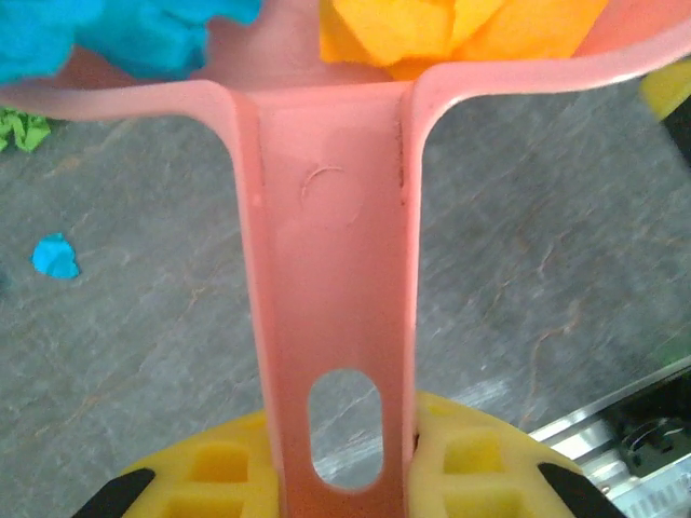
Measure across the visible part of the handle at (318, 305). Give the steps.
Real span: about 2.6 cm
Endpoints: (253, 311), (414, 297)
Apparent span = sqrt((414 - 253)^2 + (311 - 297)^2) = 162 px
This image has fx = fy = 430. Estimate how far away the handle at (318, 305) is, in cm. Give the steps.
Distance from the camera = focal length * real span / apparent span = 430 * 2.6 / 162 = 6.9 cm
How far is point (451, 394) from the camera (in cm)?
40.1
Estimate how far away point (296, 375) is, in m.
0.076
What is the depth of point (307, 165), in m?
0.067
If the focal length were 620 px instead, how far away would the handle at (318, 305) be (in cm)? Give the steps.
Distance from the camera = focal length * real span / apparent span = 620 * 2.6 / 162 = 10.0 cm
